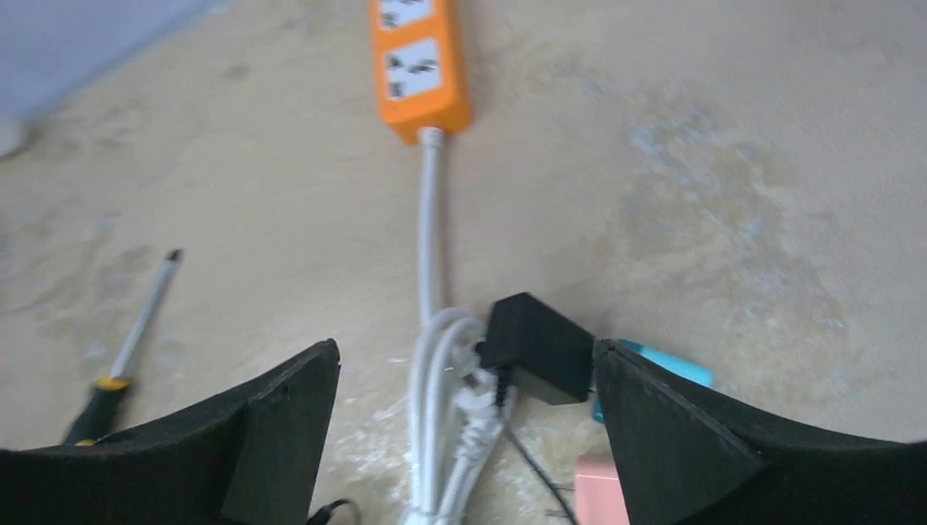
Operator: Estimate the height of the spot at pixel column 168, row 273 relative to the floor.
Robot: Its height is 0 mm.
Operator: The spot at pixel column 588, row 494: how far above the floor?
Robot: It's 27 mm up.
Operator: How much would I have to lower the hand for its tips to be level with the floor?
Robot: The tips are 117 mm up.
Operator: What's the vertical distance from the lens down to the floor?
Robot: It's 261 mm up.
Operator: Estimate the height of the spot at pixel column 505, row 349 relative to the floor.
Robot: Its height is 66 mm.
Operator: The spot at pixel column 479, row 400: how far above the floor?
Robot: Its height is 37 mm.
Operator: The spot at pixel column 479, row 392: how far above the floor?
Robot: Its height is 37 mm.
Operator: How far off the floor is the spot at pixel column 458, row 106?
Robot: It's 23 mm up.
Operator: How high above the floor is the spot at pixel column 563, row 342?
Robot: Its height is 44 mm.
